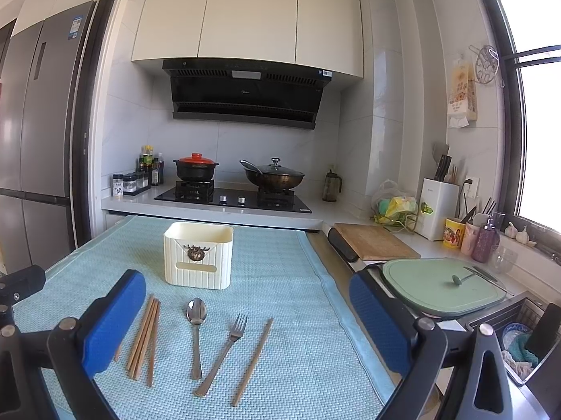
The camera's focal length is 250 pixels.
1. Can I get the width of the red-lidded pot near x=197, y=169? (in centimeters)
20.0cm.
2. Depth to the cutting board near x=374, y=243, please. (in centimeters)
71.0cm.
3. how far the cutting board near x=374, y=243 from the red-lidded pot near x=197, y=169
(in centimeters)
90.0cm.
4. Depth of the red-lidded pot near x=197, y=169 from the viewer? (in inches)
49.1in.
